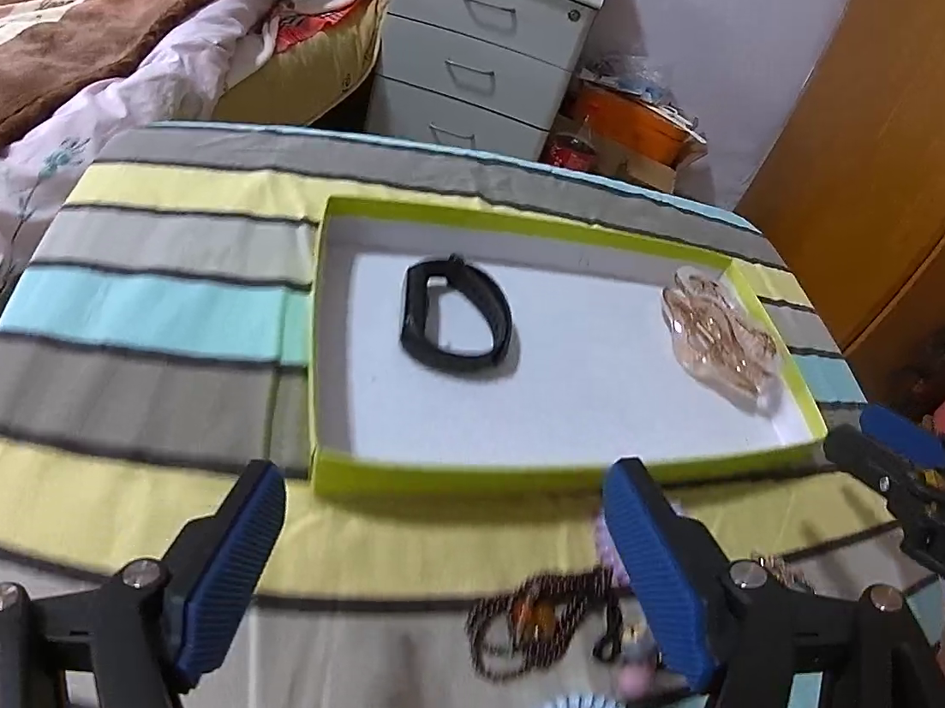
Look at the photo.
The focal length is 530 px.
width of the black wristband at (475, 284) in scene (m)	0.05
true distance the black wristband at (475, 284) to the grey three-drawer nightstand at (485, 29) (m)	0.82
